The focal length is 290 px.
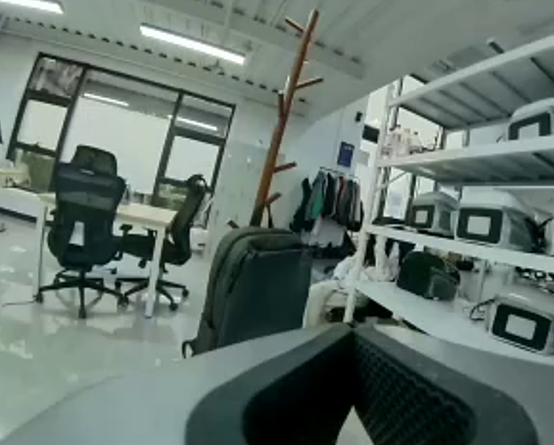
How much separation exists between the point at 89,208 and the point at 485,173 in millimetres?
2537

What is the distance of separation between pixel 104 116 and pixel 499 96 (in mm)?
5199

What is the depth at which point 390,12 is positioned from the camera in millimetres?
2037

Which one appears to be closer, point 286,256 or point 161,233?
point 286,256

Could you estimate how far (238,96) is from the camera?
4.600 metres

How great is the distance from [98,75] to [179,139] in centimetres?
174.6

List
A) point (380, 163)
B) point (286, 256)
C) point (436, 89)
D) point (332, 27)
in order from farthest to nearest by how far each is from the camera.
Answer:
1. point (332, 27)
2. point (380, 163)
3. point (436, 89)
4. point (286, 256)

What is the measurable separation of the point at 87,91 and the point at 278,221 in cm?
381.9

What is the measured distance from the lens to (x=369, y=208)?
1722mm

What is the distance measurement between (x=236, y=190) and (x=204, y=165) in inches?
34.46

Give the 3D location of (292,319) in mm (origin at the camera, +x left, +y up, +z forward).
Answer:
(-38, -280, 828)

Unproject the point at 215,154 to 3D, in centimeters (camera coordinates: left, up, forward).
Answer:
(103.4, 110.6, 476.2)

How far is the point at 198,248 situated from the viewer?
15.057 ft

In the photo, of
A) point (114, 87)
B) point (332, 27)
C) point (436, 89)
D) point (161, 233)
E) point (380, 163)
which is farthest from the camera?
point (114, 87)

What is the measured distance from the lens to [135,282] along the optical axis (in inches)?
102.43

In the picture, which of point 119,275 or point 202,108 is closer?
point 119,275

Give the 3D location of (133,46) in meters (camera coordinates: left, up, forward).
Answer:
(2.381, 2.647, 4.004)

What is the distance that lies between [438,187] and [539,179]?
0.782 m

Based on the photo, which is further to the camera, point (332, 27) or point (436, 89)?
point (332, 27)

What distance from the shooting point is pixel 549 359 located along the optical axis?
0.736 meters

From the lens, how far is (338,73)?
3.371 m

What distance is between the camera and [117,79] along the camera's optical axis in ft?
14.036

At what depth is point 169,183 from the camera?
15.457 feet
